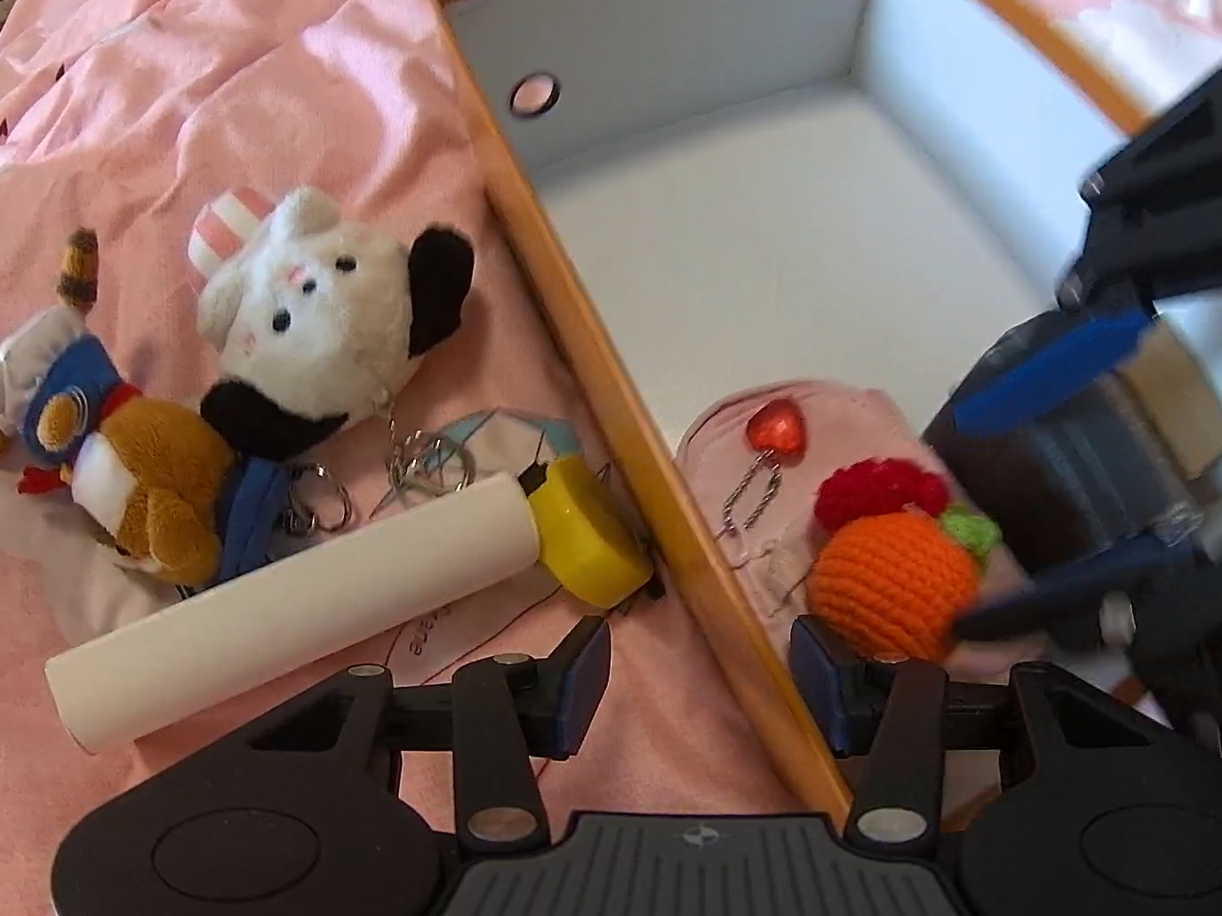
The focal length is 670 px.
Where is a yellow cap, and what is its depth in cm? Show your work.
Pixel: (590, 547)
Edges: (543, 473), (620, 601)
Apparent span = sqrt((620 - 543)^2 + (601 - 473)^2) = 149 px
Actual span ≈ 4.8 cm
Distance = focal length * actual span / apparent span = 670 * 4.8 / 149 = 21.6 cm
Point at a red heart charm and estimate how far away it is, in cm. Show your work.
Pixel: (778, 427)
Edges: (746, 429), (805, 429)
Apparent span = 805 - 746 = 59 px
Actual span ≈ 1.9 cm
Distance = focal length * actual span / apparent span = 670 * 1.9 / 59 = 21.6 cm
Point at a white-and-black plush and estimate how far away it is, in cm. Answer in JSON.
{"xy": [319, 319], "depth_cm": 17.5}
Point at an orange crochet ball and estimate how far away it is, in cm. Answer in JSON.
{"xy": [891, 579], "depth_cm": 17.2}
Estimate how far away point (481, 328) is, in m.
0.244
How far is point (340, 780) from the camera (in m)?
0.061
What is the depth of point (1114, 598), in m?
0.116
